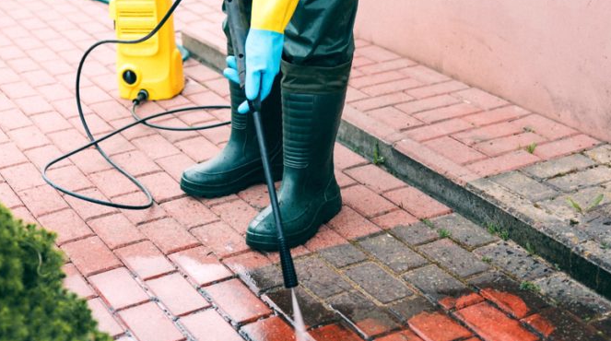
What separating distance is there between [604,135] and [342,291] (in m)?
1.61

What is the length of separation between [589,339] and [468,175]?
3.41ft

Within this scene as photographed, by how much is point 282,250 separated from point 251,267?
19.6 inches

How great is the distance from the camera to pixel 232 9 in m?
3.30

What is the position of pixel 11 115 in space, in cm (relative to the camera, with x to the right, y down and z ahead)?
(-147, -27, 474)

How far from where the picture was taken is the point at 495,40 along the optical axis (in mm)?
4617

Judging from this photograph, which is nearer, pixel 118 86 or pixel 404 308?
pixel 404 308

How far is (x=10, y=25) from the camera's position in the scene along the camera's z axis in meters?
6.17

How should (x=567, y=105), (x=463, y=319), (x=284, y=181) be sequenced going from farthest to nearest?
(x=567, y=105) → (x=284, y=181) → (x=463, y=319)

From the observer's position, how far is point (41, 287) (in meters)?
2.18

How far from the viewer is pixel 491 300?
3.16 meters

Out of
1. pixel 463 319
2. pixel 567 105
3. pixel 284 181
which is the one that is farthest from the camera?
pixel 567 105

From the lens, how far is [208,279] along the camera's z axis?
331cm

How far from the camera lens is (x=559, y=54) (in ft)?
14.1

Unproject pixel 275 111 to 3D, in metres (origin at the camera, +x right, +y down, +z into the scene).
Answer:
(-0.13, -0.25, 3.95)

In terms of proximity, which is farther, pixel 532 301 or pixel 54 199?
pixel 54 199

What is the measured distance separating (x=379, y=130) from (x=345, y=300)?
1.26 m

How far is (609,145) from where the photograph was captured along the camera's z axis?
4.13 meters

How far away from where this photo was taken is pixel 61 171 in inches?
163

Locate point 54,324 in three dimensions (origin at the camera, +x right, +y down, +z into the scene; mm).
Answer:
(-564, 347, 2126)

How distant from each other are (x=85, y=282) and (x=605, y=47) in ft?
7.76

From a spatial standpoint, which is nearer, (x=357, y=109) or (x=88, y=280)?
(x=88, y=280)

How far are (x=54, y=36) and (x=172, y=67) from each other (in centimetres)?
137
